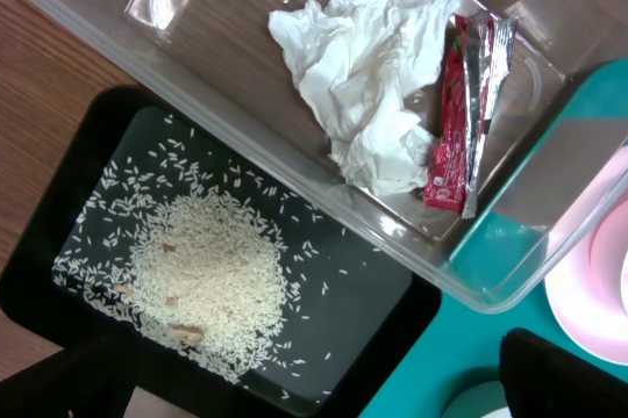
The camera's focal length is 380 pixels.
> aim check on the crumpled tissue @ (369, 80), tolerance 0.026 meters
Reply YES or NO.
NO
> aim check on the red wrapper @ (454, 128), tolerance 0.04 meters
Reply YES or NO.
NO
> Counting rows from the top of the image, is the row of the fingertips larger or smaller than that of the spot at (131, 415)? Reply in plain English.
The row number is smaller for the fingertips.
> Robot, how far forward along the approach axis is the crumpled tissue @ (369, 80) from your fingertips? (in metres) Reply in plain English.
The axial distance from the jaws to the crumpled tissue @ (369, 80) is 0.19 meters.
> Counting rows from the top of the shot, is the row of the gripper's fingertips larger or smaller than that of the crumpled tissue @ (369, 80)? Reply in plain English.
The row number is larger for the gripper's fingertips.
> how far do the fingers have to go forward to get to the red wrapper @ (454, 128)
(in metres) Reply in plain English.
Along the tool axis, the red wrapper @ (454, 128) sits beyond the tool tip by 0.18 meters.
